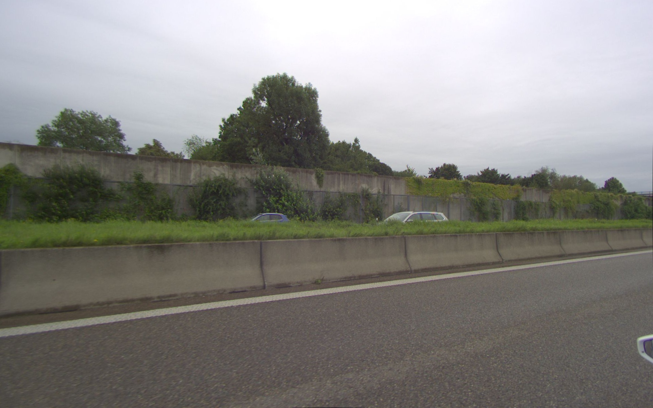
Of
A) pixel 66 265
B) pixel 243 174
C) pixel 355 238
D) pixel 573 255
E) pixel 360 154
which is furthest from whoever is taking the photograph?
pixel 360 154

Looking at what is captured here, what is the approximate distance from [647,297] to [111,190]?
3069 centimetres

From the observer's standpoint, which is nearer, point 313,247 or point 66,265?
point 66,265

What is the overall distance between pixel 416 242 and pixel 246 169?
1062 inches

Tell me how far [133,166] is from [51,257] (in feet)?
86.6

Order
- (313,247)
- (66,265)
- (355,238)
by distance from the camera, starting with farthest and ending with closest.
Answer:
(355,238) > (313,247) > (66,265)

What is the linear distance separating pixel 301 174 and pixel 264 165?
167 inches

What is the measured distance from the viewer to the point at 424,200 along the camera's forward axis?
44.7 m

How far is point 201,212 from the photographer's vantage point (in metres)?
29.6

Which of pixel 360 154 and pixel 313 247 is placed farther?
pixel 360 154

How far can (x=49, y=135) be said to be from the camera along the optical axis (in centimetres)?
5986

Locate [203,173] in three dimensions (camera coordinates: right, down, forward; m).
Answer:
(-11.47, -2.92, 30.57)

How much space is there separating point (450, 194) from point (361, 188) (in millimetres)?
14940

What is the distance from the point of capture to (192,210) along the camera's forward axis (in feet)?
97.2

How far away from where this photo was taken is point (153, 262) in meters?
5.19

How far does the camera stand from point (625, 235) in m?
14.3

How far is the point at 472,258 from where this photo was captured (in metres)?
8.93

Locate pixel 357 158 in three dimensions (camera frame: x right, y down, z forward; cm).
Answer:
(385, -632, 4569)

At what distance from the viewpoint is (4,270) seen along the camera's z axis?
435 cm

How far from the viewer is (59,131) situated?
58346 mm

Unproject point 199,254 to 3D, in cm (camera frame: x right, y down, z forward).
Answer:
(-215, 76, 557)

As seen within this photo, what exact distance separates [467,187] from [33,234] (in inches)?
2008

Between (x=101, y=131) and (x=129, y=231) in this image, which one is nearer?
(x=129, y=231)
